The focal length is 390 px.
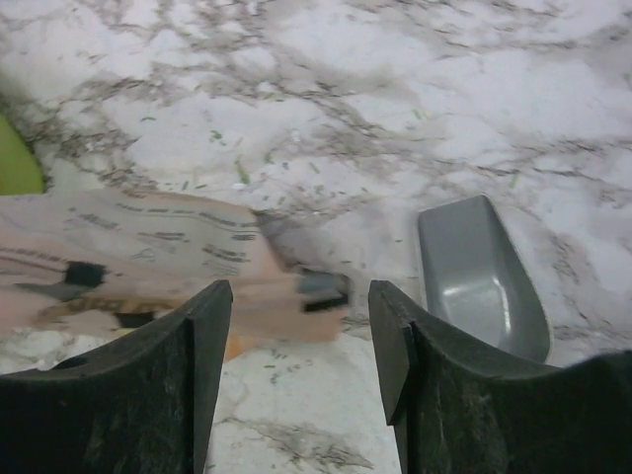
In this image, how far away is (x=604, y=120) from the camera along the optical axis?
285 millimetres

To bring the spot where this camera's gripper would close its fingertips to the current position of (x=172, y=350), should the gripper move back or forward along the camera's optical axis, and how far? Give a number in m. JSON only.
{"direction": "back", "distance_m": 0.061}

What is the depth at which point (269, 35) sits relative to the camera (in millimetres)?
339

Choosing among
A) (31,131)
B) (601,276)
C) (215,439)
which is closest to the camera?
(601,276)

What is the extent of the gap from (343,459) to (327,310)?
0.649 ft

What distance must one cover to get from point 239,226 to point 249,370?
5.96 inches

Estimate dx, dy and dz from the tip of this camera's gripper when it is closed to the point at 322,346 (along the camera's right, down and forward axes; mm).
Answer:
(11, 74, 183)

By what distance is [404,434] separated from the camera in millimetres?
101

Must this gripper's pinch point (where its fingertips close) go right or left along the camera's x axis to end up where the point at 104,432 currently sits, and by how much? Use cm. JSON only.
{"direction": "left", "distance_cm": 2.7}

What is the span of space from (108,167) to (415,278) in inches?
12.07

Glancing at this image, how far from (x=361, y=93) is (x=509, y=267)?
7.09 inches

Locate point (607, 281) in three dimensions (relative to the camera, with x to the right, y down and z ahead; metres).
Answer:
(0.216, 0.032, 0.286)

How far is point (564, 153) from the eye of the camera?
11.46 inches

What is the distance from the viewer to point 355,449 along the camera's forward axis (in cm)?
32.8

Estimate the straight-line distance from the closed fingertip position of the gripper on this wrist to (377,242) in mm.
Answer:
182

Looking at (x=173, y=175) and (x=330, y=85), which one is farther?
(x=173, y=175)

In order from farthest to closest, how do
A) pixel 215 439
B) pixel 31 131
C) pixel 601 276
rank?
pixel 31 131, pixel 215 439, pixel 601 276

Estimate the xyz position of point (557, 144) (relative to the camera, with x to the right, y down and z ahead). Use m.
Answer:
(0.182, -0.071, 0.292)

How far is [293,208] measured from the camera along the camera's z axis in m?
0.336

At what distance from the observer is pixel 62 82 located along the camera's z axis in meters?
0.385

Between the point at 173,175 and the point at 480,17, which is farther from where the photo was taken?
the point at 173,175

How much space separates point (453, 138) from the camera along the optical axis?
308 millimetres

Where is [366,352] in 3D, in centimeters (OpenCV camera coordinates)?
(4.1, 9.5, 32.5)

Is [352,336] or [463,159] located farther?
[352,336]

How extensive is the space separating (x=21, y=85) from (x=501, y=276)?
49.4cm

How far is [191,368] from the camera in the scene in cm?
10.2
